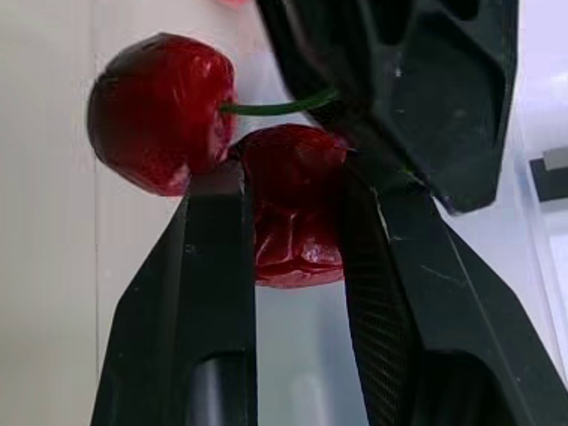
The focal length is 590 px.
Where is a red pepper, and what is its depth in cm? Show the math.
Pixel: (159, 131)
Opposite edges: (138, 184), (187, 38)
Span in pixels = sqrt((187 - 138)^2 + (184 - 38)^2) = 154 px
Actual span ≈ 2.9 cm
Distance from the camera = focal length * actual span / span in pixels = 590 * 2.9 / 154 = 11.1 cm
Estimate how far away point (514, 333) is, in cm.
6.0
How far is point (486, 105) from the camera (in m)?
0.072
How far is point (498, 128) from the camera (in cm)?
7.2
